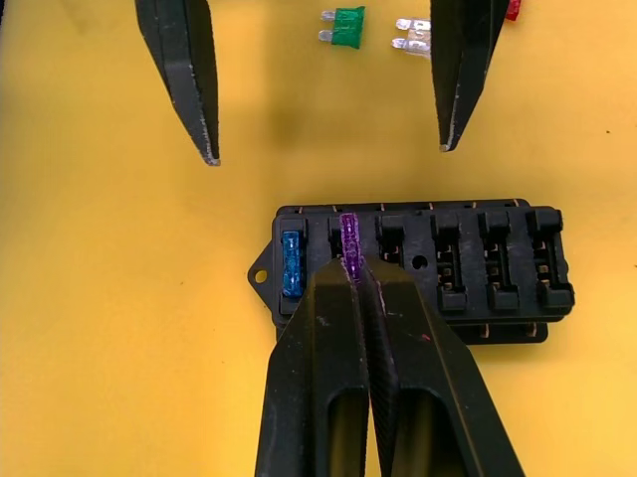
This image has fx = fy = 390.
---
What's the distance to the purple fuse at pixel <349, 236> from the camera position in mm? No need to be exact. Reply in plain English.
It's 108 mm away.
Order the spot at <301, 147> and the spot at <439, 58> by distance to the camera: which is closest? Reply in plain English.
It's the spot at <439, 58>.
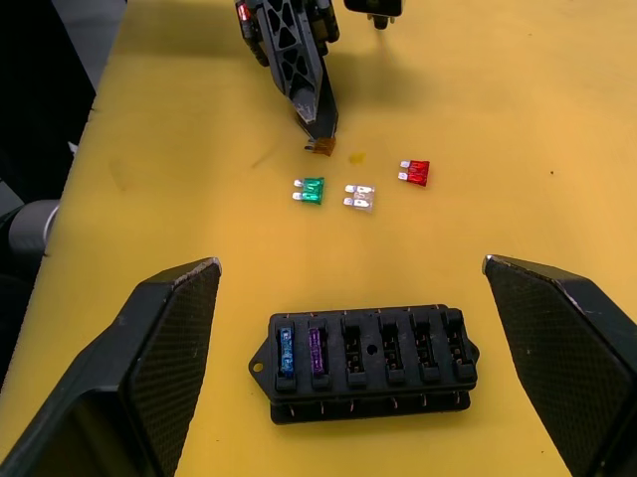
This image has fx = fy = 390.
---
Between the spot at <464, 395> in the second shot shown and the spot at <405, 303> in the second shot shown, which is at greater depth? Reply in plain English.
The spot at <405, 303> in the second shot shown, by depth.
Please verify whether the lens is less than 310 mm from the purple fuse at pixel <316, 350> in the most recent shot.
Yes
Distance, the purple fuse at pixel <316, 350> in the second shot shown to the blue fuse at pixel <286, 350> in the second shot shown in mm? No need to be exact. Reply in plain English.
roughly 13 mm
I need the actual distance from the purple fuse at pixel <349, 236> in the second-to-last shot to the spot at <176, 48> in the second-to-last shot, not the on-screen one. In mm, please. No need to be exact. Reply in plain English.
It comes to 68 mm.
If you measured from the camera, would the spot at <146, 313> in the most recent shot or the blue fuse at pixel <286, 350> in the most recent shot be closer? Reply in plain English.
Should be the spot at <146, 313> in the most recent shot.
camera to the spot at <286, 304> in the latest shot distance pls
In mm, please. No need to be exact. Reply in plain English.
206 mm or so.
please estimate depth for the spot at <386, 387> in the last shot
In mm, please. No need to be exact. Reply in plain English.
About 166 mm.
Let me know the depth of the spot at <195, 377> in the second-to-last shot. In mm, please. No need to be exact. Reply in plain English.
135 mm.
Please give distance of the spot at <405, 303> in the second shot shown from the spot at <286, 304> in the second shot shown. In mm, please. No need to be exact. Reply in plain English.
65 mm
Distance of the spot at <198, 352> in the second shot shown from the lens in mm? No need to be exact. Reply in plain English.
86 mm or so.
